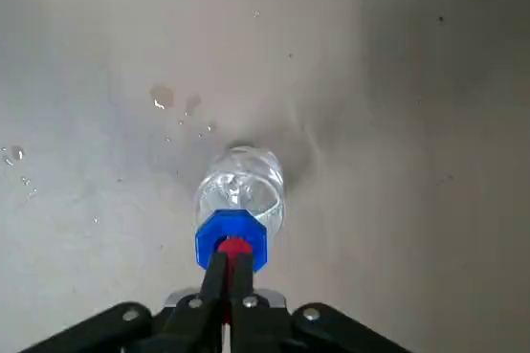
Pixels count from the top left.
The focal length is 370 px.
How much reach is still needed along the approach axis to get level with the blue collar @ (229,232)? (Unit: cm) Just the number.
=> 1.9
What's the lateral misalignment of the blue collar @ (229,232) relative to the jaws? (Unit: cm)
=> left: 0.3
How far should the fingers shift up or down, in the wrist frame, to be in line with the blue collar @ (229,232)? (Unit: cm)
=> up: 1.0
